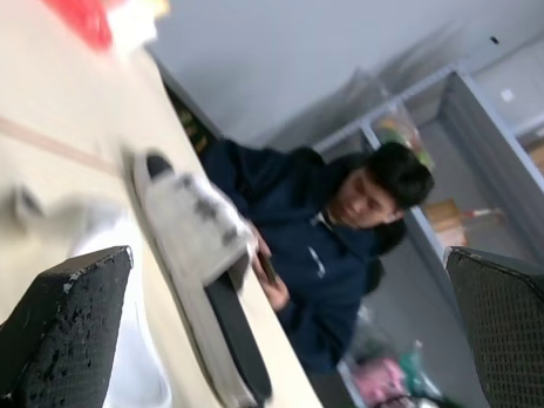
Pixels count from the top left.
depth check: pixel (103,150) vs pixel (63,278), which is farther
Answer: pixel (103,150)
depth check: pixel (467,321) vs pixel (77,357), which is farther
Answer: pixel (467,321)
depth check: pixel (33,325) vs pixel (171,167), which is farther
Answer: pixel (171,167)
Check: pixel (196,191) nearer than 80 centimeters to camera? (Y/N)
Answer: Y
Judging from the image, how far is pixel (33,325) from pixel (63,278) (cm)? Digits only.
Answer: 1.1
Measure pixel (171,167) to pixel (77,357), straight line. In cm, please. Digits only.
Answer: 39.1
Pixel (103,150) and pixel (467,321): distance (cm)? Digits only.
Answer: 34.7
